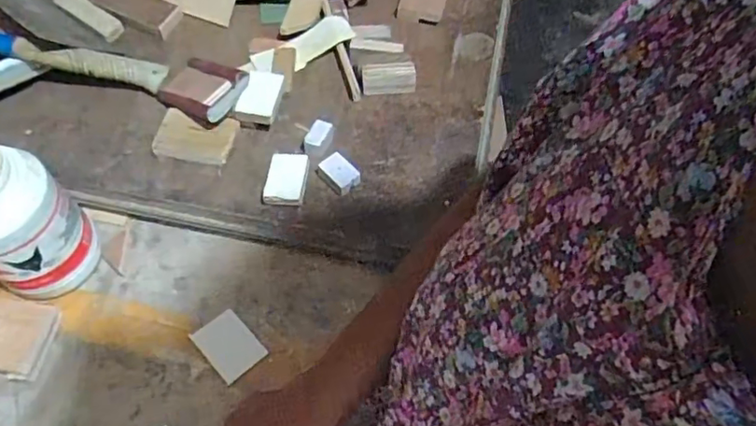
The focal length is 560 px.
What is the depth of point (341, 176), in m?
0.548
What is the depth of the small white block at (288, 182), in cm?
55.3
